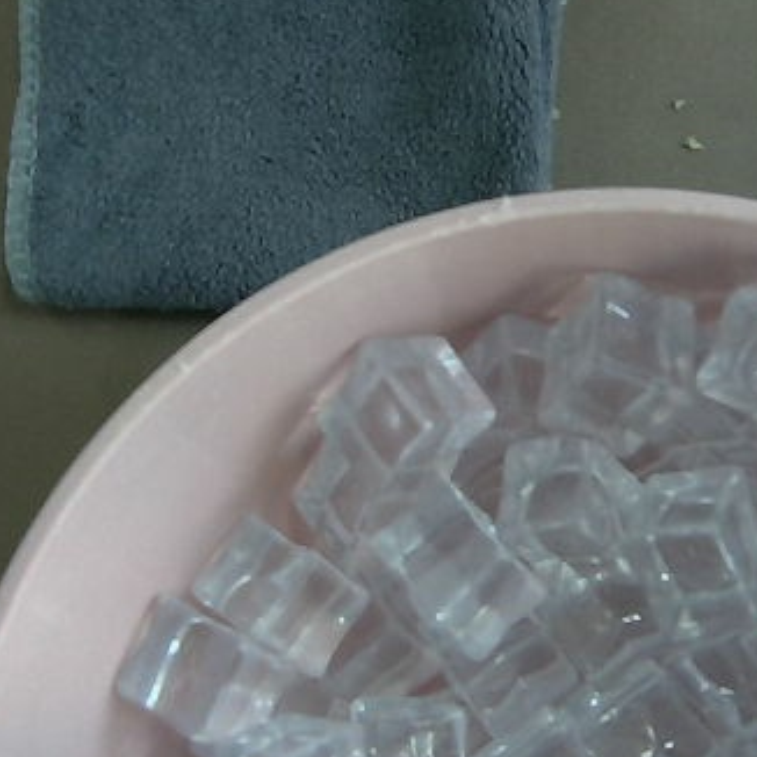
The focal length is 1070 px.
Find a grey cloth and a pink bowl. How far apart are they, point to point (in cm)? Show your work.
Grey cloth: pixel (291, 22), depth ≈ 25.2 cm
Pink bowl: pixel (198, 447), depth ≈ 18.2 cm
Difference across the image ≈ 9.5 cm
Depth difference = 25.2 - 18.2 = 7.0 cm
Total distance = sqrt(difference across the image^2 + depth difference^2) = sqrt(9.5^2 + 7.0^2) = 11.8 cm
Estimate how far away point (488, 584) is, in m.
0.200
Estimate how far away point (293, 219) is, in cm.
24.6
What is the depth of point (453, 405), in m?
0.196
